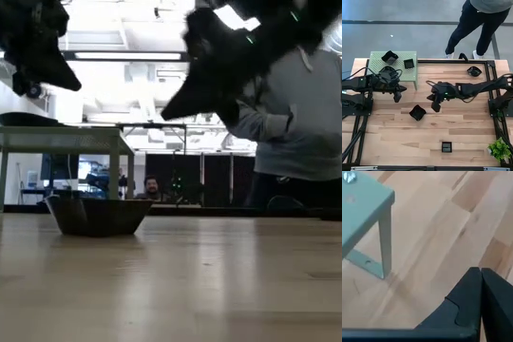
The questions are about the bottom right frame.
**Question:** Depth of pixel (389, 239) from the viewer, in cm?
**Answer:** Around 22.5 cm

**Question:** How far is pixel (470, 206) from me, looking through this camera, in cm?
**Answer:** Around 36.9 cm

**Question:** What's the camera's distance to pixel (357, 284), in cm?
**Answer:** Around 29.3 cm

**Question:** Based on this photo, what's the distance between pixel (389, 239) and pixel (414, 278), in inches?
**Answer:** Around 3.6 in

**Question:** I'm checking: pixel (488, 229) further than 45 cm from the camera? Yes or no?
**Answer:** No

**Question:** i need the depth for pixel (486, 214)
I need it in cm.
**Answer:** Around 36.7 cm

